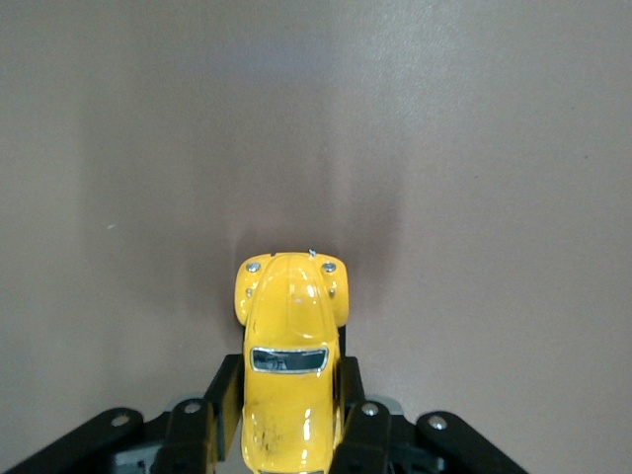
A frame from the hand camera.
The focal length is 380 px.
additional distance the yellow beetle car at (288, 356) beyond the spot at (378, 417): 3 cm.
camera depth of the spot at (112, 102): 16 cm.
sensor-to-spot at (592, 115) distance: 16 cm.
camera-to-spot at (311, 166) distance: 17 cm.
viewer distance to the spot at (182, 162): 17 cm.
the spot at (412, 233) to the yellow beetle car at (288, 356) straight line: 8 cm.
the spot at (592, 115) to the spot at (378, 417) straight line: 16 cm.
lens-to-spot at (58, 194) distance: 17 cm.
